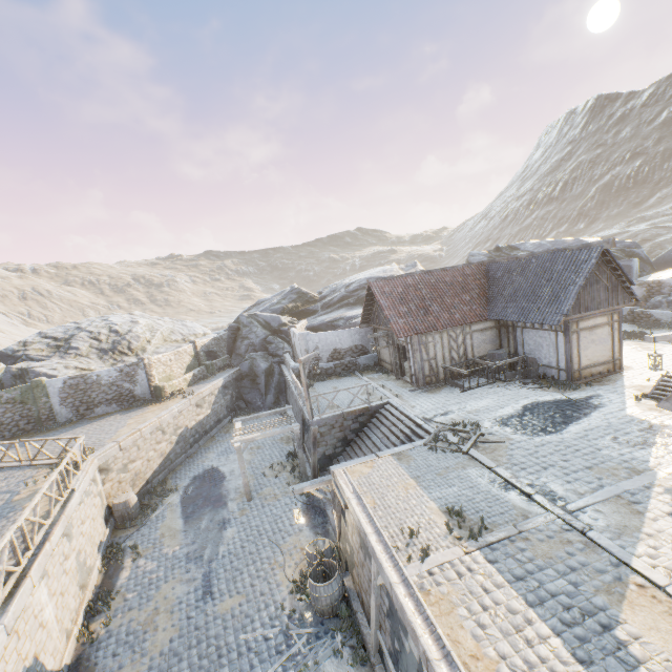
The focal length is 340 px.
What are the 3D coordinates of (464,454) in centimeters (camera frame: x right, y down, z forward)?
(417, 383, 1090)

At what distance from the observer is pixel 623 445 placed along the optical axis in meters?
10.1

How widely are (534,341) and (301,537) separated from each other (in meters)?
13.9

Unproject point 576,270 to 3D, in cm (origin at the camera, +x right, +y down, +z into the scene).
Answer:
(1047, -285, 1460)

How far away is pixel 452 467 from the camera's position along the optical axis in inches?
412

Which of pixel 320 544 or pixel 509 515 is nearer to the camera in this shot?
pixel 509 515

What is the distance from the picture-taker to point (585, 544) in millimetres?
7016

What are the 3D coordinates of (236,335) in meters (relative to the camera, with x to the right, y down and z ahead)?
(-9.76, -0.05, 33.06)

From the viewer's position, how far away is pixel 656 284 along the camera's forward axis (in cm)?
2275

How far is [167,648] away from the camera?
9.62 m

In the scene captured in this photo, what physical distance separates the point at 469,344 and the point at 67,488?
18969 millimetres

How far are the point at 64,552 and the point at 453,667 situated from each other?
40.1ft

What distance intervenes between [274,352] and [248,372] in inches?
111

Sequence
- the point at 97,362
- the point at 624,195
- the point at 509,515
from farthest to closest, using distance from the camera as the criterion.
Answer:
the point at 624,195 → the point at 97,362 → the point at 509,515

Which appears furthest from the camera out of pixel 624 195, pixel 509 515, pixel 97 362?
pixel 624 195

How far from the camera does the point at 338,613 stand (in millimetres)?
9820

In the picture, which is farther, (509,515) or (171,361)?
(171,361)

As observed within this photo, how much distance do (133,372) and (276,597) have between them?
60.8 feet

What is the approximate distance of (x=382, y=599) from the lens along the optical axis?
26.1ft

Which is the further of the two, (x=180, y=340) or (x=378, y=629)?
(x=180, y=340)

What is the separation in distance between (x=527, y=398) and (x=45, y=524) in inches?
712

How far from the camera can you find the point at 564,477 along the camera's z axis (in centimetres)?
916

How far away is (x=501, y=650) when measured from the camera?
5.37 metres
